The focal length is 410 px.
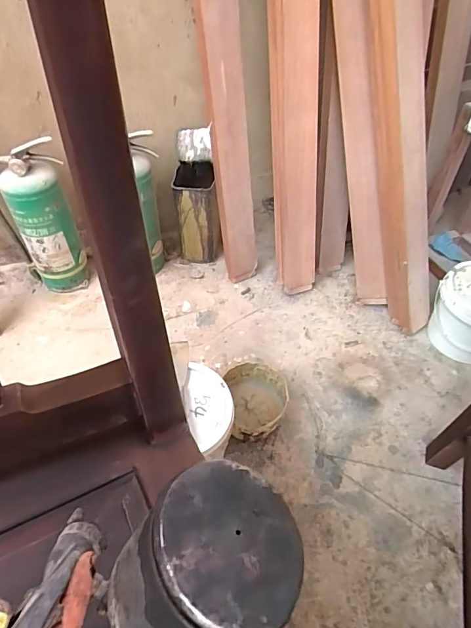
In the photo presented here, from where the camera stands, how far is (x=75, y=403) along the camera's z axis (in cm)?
34.4

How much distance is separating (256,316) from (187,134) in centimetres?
49.7

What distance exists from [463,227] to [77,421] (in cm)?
131.9

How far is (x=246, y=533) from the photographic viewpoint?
0.623ft

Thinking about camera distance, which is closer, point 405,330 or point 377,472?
point 377,472

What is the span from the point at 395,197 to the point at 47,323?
2.948 ft

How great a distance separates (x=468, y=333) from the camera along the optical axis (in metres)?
0.928

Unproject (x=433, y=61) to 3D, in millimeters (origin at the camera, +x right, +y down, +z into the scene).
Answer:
(493, -628, 1015)

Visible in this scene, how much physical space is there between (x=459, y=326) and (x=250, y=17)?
0.820 meters

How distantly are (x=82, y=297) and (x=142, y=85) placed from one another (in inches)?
21.98

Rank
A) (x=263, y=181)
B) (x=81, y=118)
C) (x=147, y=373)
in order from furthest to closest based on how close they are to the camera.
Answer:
1. (x=263, y=181)
2. (x=147, y=373)
3. (x=81, y=118)

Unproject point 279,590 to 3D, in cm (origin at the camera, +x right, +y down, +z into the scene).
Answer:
(1.9, 12.1, 17.9)

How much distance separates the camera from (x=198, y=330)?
1066 millimetres

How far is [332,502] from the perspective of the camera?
799mm

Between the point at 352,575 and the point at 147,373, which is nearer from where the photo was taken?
the point at 147,373

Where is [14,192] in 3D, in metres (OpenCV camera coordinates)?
(-0.493, -0.271, 0.910)

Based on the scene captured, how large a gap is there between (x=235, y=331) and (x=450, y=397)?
20.93 inches

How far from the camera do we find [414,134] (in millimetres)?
817

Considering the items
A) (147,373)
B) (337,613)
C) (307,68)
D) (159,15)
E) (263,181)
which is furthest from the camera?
(263,181)

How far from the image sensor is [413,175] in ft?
2.714

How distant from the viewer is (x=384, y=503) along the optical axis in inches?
31.32

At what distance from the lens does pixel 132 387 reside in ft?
1.179
